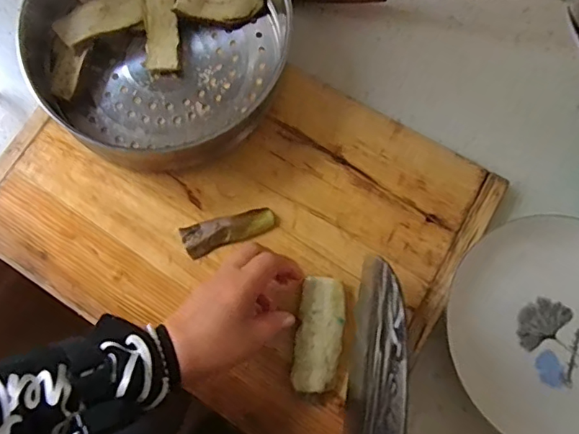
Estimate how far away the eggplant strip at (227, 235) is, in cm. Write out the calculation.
Edges: (183, 246), (278, 217)
Real size ≈ 9.2 cm
Size in pixels = √((278 - 183)² + (246 - 217)²) = 99 px
Focal length ≈ 510 px
Distance = focal length · real size / size in pixels = 510 · 9.2 / 99 = 47.4 cm
